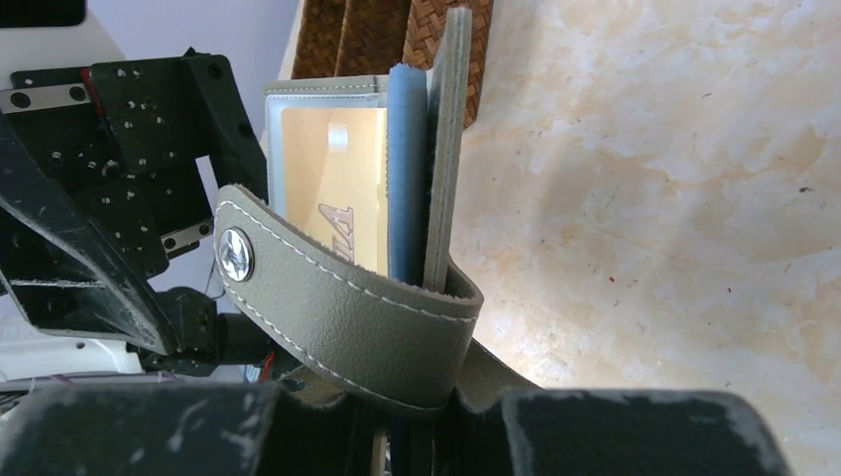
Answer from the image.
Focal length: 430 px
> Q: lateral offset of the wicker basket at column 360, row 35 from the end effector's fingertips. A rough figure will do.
Maybe 0.05 meters left.
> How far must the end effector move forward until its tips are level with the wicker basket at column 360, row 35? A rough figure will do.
I'd say 0.29 meters.
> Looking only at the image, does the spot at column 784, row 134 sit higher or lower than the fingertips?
In the image, the spot at column 784, row 134 appears higher than the fingertips.
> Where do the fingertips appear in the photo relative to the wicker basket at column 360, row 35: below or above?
In the photo, the fingertips are below the wicker basket at column 360, row 35.
